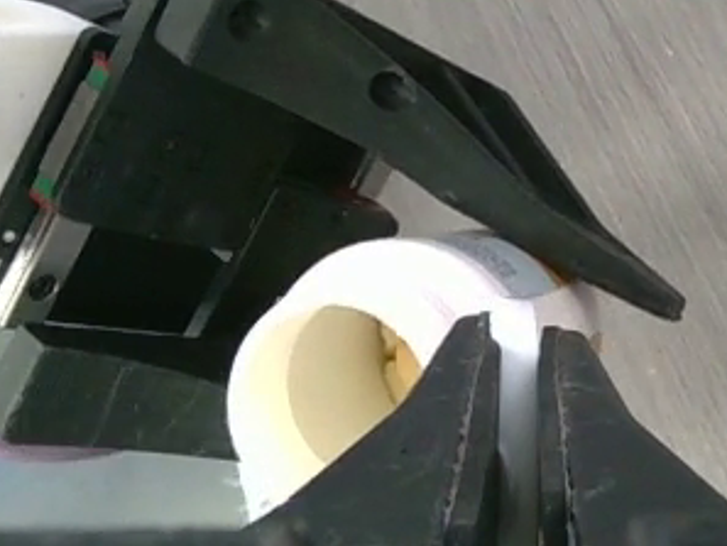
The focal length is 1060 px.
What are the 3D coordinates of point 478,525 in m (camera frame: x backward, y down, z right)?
(-0.081, 0.019, 0.009)

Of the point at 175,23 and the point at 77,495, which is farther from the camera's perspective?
the point at 77,495

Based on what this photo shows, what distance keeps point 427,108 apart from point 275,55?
0.032 m

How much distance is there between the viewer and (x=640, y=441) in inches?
3.75

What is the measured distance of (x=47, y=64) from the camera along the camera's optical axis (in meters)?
0.209

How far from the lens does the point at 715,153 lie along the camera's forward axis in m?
0.431

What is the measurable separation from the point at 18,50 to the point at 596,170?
0.317 meters

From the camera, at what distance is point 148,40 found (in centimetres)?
20.5

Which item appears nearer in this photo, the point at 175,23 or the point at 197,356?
the point at 175,23

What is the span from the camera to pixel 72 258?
222mm

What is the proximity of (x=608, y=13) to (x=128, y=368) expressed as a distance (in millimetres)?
337

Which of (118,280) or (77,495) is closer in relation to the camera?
(118,280)

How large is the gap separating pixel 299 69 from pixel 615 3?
1.035 ft

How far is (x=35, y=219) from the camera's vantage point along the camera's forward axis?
219 mm

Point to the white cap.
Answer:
(515,451)

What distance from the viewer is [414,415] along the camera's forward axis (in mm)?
105

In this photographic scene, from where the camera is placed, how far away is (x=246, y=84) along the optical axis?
8.00 inches

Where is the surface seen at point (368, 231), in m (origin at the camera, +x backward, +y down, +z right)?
(-0.261, -0.010, 0.002)
